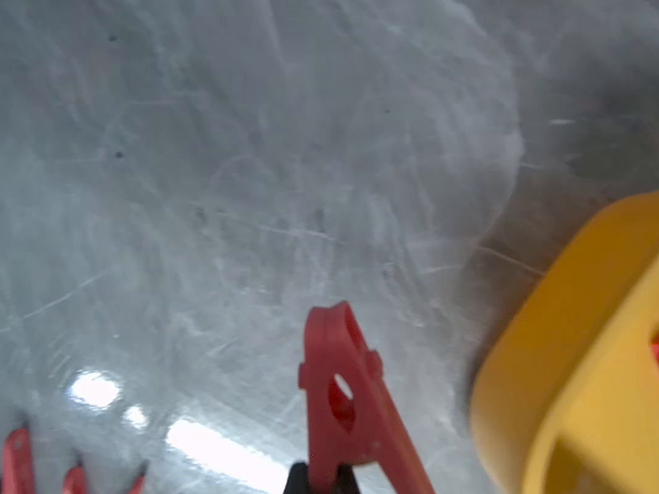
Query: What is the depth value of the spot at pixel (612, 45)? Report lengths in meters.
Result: 0.188m.
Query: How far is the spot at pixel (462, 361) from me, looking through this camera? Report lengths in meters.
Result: 0.189m.
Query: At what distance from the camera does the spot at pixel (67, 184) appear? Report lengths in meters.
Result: 0.166m.
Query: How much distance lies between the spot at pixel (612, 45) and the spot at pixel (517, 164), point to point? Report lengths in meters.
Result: 0.068m.
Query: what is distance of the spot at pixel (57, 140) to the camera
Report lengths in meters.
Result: 0.165m.
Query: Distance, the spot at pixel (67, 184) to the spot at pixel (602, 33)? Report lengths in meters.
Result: 0.240m.
